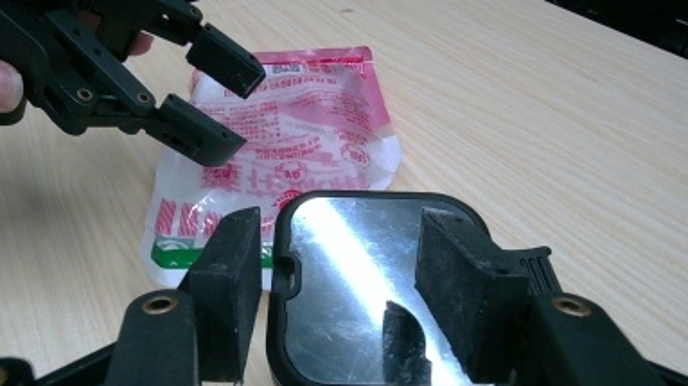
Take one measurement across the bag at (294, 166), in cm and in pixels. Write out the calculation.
Physical size ≈ 14.9 cm
Edges: (158, 166), (397, 166)
Size in the image = 397 − 158 = 239 px
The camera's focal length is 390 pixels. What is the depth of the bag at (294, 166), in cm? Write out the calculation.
Distance from the camera = focal length × physical size / size in the image = 390 × 14.9 / 239 = 24.3 cm
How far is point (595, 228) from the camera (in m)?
0.25
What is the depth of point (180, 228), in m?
0.20
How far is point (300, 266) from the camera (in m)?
0.13
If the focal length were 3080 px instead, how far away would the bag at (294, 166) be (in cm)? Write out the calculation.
Distance from the camera = focal length × physical size / size in the image = 3080 × 14.9 / 239 = 192.0 cm
